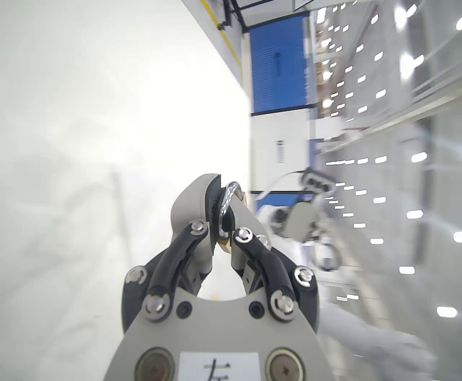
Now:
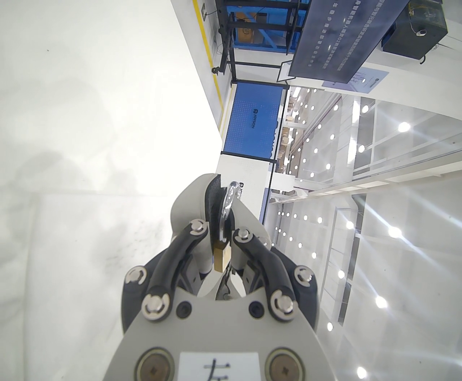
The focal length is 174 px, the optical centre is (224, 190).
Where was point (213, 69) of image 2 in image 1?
[218, 26]
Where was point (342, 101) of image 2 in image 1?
[381, 9]
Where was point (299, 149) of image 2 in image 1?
[339, 83]
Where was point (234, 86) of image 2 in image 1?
[247, 35]
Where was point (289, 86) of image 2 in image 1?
[310, 11]
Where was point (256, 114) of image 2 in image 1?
[280, 59]
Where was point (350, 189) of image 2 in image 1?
[412, 115]
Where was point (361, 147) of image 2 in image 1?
[420, 58]
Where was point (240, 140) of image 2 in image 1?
[269, 94]
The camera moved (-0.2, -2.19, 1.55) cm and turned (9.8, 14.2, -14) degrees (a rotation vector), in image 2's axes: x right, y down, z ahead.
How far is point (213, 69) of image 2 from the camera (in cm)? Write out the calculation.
Same point in image 1: (218, 26)
Lens distortion: too large to triangulate
Estimated depth ≈ 224.3 cm
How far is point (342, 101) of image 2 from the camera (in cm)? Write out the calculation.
Same point in image 1: (381, 9)
Lens distortion: too large to triangulate
Estimated depth ≈ 557.6 cm
